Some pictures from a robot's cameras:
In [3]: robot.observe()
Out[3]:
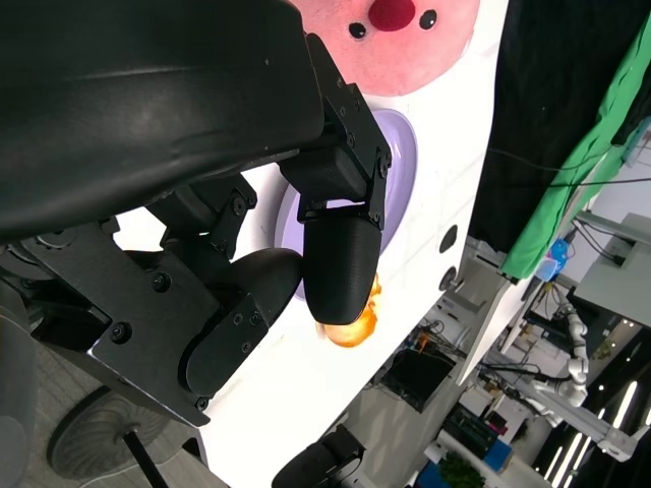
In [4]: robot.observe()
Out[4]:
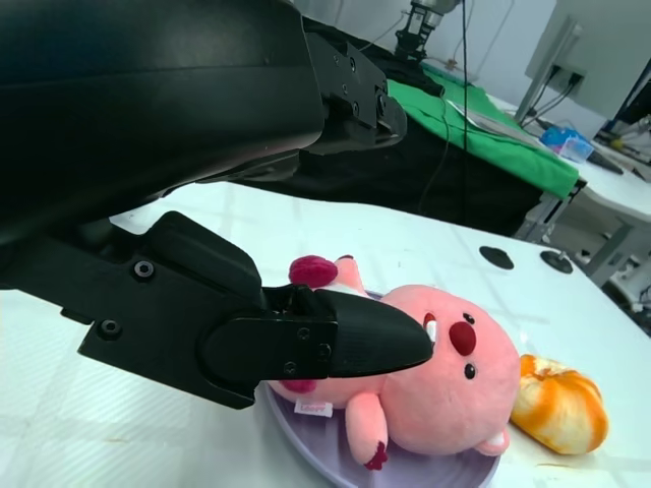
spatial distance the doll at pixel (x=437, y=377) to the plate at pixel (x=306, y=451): 3.7 inches
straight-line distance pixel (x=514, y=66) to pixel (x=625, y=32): 32.8 inches
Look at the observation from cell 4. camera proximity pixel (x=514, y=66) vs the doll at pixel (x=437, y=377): the doll at pixel (x=437, y=377)
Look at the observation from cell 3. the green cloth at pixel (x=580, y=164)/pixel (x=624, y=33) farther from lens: the green cloth at pixel (x=580, y=164)
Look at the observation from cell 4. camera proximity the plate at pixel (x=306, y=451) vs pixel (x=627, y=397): the plate at pixel (x=306, y=451)
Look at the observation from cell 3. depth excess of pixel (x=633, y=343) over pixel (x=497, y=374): 103.0 inches
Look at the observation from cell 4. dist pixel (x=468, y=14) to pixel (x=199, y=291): 81.1 inches
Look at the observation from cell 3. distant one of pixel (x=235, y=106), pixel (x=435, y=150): pixel (x=435, y=150)
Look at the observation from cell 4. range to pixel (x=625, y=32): 43.4 inches
